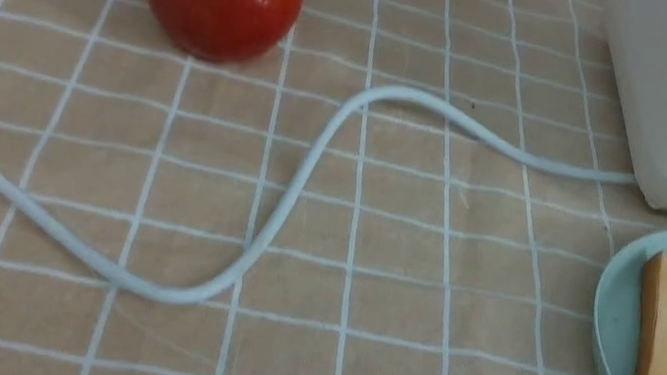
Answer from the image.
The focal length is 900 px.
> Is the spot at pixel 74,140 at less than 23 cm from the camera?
no
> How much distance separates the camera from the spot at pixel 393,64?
The estimated depth of the spot at pixel 393,64 from the camera is 55.0 cm.
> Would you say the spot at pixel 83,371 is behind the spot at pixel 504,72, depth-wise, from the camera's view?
no
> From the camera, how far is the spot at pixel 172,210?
Along the camera's viewing axis, the spot at pixel 172,210 is 42.2 cm out.
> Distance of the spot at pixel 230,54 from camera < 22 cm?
no
